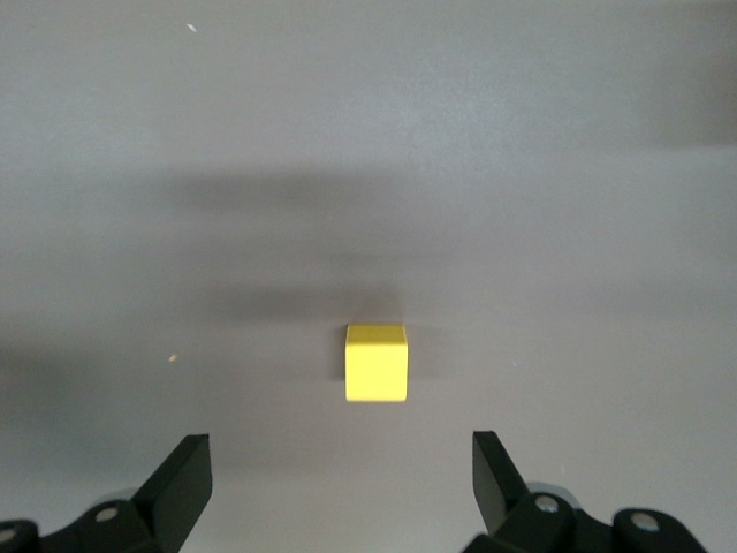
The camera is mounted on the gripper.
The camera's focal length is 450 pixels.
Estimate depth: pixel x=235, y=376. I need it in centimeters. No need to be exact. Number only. 41
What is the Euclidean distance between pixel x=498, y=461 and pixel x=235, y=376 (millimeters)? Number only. 325
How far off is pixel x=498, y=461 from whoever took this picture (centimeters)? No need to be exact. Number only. 13
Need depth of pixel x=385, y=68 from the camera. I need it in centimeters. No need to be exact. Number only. 33
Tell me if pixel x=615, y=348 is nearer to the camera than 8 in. no
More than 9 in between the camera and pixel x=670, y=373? yes
